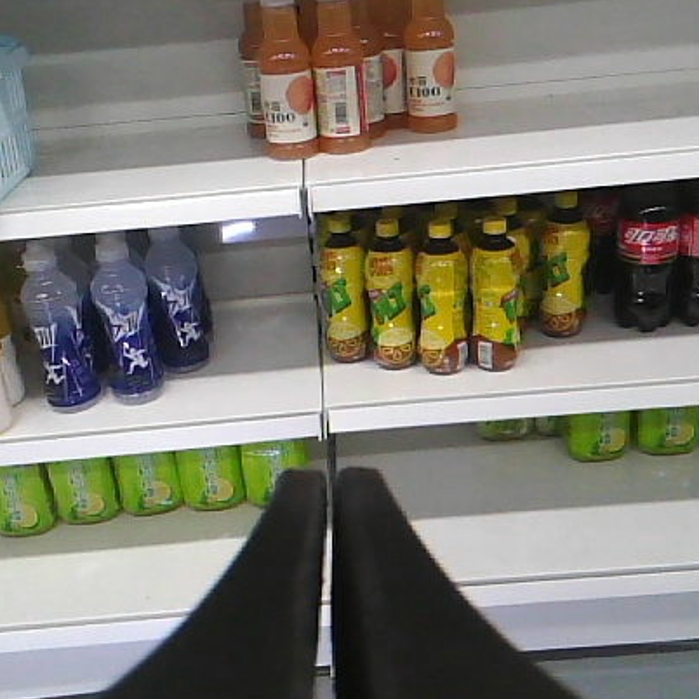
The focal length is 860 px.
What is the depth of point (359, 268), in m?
1.137
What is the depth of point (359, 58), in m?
1.030
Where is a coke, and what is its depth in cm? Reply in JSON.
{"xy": [647, 226], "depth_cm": 113.1}
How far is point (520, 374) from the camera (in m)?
1.117
